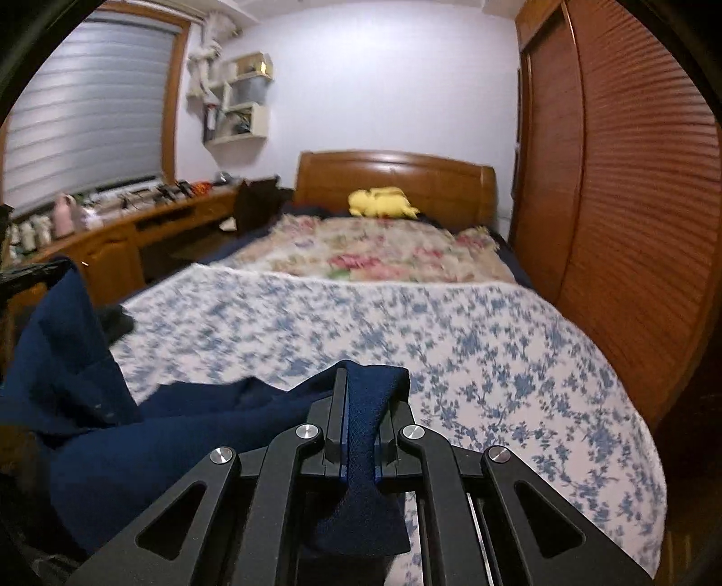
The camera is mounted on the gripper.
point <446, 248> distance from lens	4.2 ft
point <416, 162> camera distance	5.6 ft
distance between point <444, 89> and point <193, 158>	6.8 ft
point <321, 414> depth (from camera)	0.3 ft
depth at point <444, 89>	4.8 ft
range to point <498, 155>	5.2 ft
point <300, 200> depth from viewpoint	6.3 ft
